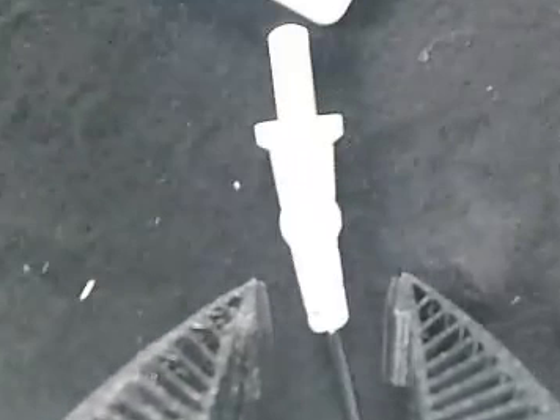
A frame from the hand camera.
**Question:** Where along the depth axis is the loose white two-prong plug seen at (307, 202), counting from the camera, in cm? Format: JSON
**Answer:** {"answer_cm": 12.7}

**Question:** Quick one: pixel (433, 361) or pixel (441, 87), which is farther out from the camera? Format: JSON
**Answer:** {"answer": "pixel (441, 87)"}

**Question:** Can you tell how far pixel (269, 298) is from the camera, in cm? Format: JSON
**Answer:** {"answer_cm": 14.3}

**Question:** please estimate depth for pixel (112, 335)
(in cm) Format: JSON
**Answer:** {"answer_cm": 14.7}

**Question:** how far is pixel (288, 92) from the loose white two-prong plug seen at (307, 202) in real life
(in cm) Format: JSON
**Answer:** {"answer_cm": 2.0}

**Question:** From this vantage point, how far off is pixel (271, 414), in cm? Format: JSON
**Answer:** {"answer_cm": 14.4}

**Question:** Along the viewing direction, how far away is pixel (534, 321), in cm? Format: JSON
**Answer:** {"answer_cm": 13.6}

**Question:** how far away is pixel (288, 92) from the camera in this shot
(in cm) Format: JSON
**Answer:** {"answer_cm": 12.4}

